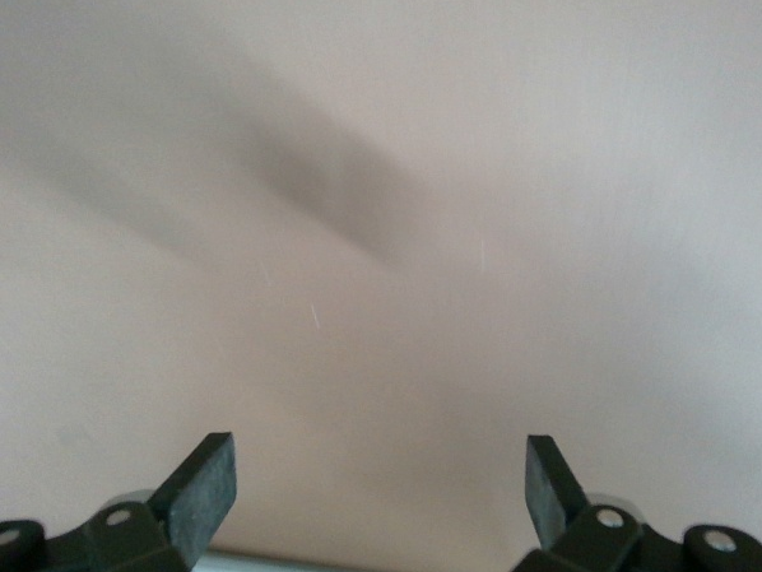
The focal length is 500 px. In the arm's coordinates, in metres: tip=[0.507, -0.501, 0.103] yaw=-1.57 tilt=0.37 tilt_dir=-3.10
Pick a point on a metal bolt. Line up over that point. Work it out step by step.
Metal bolt: pixel (718, 538)
Spot straight below the gripper: (388, 303)
Error right in the picture ≈ 0.070 m
Error up in the picture ≈ 0.037 m (measured parallel to the ground, though from here the point appears below the landing spot)
Picture right, in the arm's axes = (cos(yaw), sin(yaw)) = (cos(-1.57), sin(-1.57)) = (0.001, -1.000)
Picture up, in the arm's axes = (-sin(yaw), cos(yaw)) = (1.000, 0.001)
Move = error right × picture right + error up × picture up = 0.070 × (0.001, -1.000) + 0.037 × (1.000, 0.001) = (0.037, -0.070) m
Target = tip + move = (0.507, -0.501) + (0.037, -0.070) = (0.544, -0.571) m
Length of the move = √(0.037² + (-0.070)²) = 0.079 m
Lined up before moving (within 0.02 m)? 0.079 ≥ 0.02, so no
